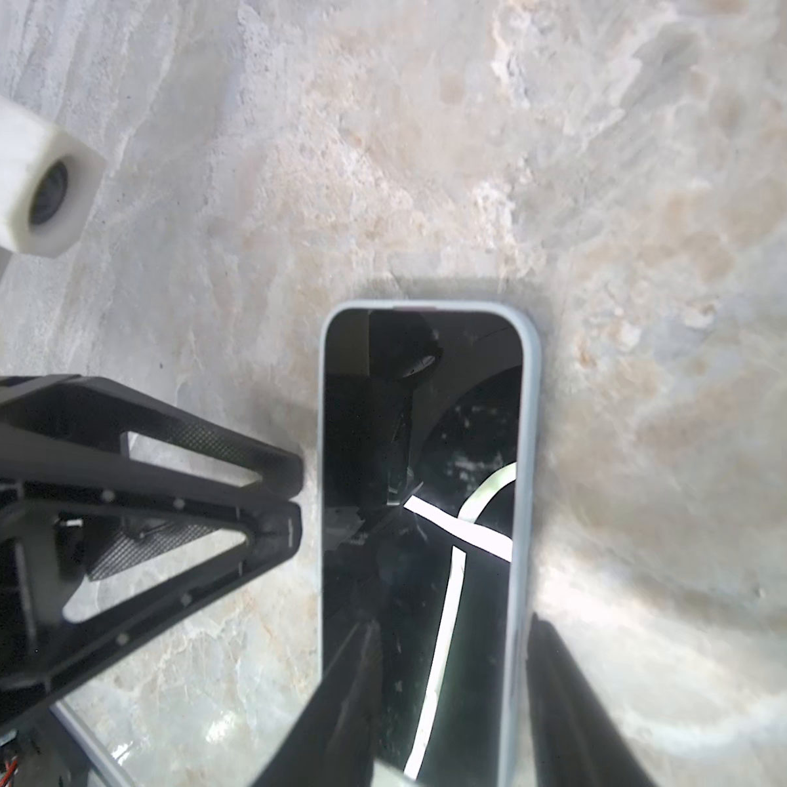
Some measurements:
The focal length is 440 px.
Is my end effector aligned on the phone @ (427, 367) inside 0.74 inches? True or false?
false
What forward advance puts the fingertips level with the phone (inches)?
About 2.5 inches along the axis.
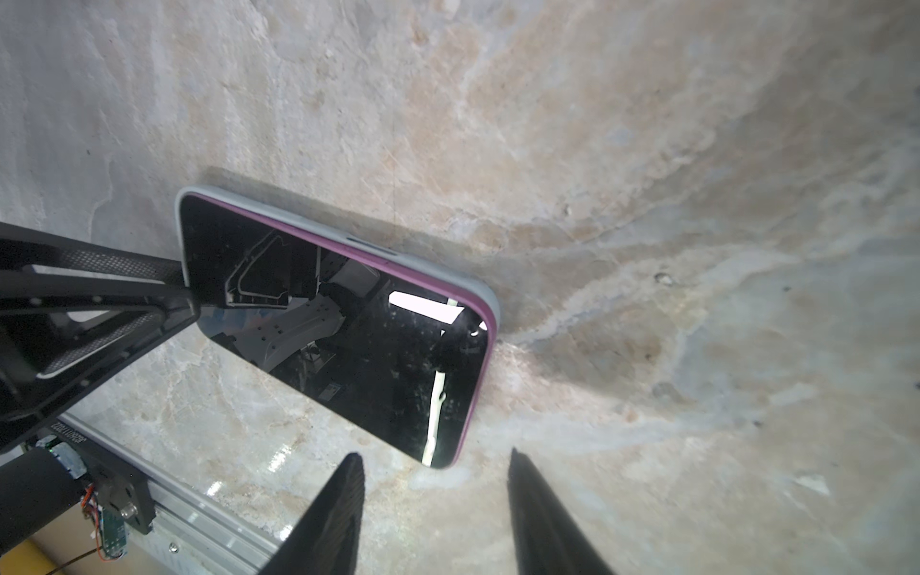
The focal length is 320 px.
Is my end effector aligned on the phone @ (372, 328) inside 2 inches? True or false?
true
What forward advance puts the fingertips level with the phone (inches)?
About 1.6 inches along the axis.
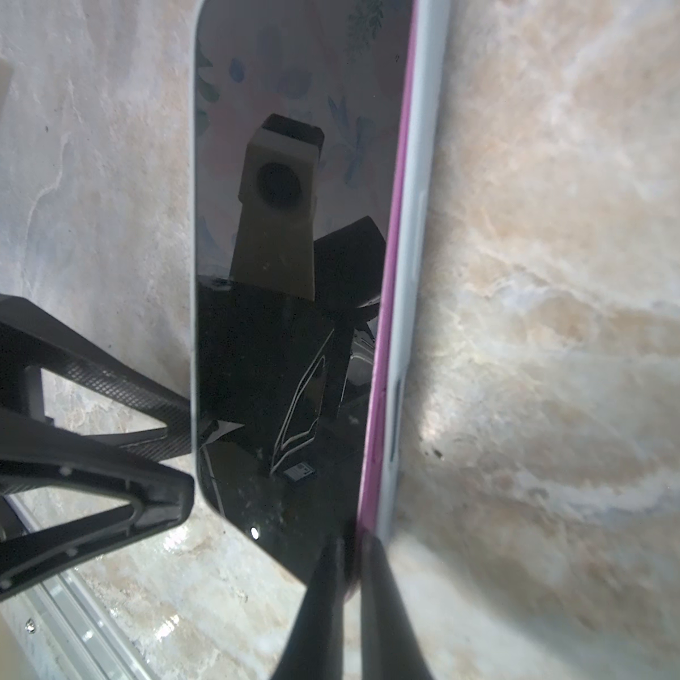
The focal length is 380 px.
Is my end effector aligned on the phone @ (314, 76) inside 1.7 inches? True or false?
false
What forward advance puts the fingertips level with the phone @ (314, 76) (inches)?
About 2.1 inches along the axis.
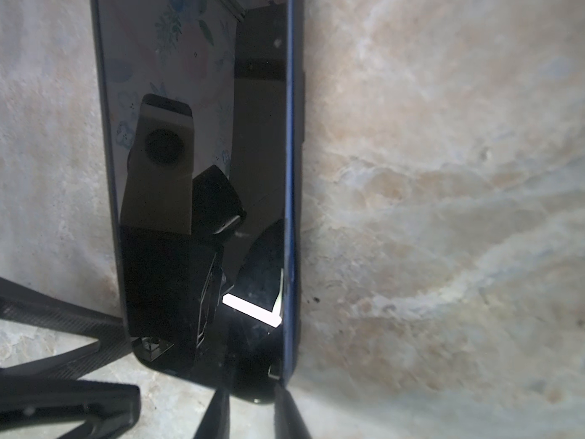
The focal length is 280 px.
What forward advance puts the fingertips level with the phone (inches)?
About 1.9 inches along the axis.
